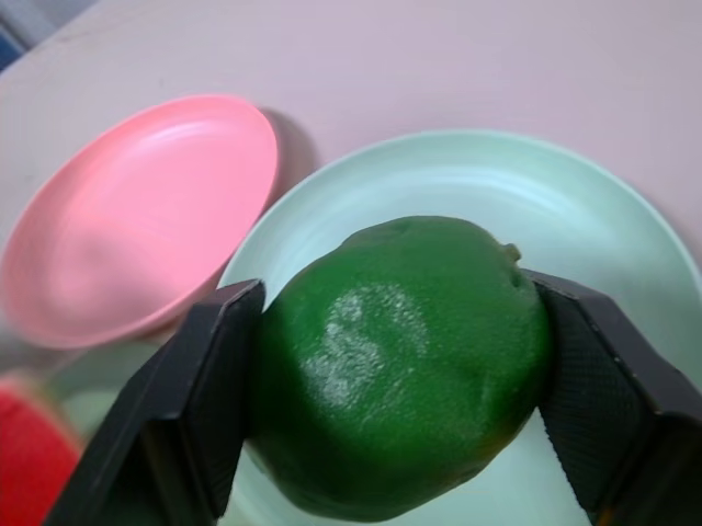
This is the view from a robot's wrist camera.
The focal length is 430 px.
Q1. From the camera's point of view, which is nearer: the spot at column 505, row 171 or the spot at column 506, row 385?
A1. spot at column 506, row 385

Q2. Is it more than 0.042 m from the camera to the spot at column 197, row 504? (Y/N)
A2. Y.

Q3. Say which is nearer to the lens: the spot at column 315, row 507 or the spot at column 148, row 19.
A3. spot at column 315, row 507

